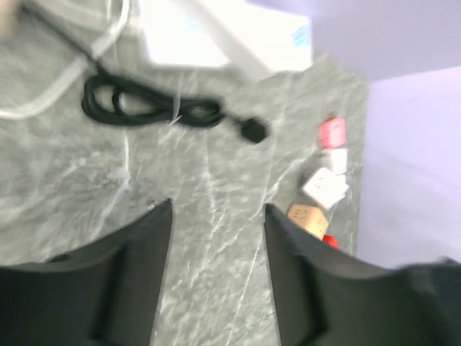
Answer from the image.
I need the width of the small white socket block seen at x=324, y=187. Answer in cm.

Roughly 6.3 centimetres.

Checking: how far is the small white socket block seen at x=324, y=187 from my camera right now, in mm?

The small white socket block seen at x=324, y=187 sits about 500 millimetres away.

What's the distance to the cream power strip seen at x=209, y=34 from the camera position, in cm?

About 31.4 centimetres from the camera.

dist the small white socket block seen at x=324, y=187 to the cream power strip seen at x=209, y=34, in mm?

Around 322 millimetres, point to point.

